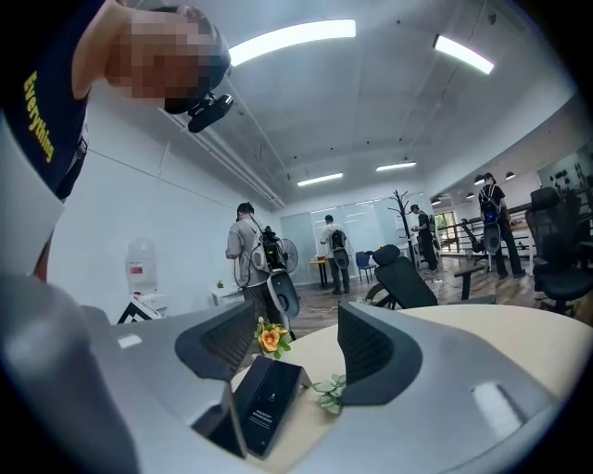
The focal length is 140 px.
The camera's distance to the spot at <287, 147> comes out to 3.30 meters.
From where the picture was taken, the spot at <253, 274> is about 1.20 meters away.
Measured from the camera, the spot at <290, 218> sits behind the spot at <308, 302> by 2.11 meters.
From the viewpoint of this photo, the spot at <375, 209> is 4.24 meters away.
